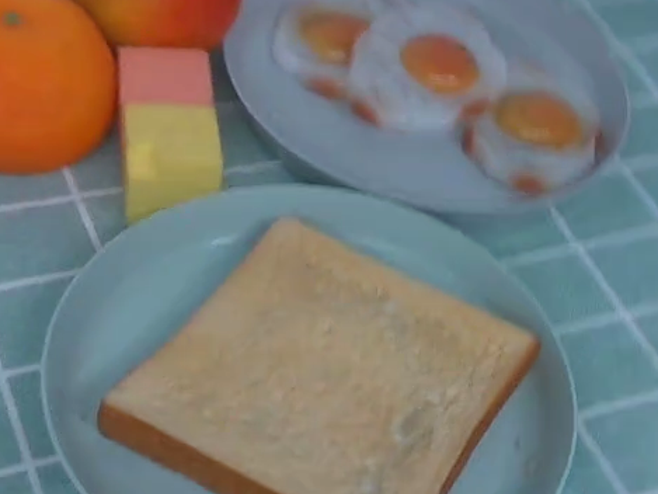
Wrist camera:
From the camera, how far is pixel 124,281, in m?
Around 0.491 m.
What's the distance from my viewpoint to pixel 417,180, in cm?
Looks like 57.7 cm.
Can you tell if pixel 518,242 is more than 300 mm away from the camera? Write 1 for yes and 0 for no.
1
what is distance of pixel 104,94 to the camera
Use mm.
Maybe 521 mm.
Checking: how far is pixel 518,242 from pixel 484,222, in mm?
roughly 18 mm
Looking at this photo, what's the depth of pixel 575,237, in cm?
Close to 58.3 cm.
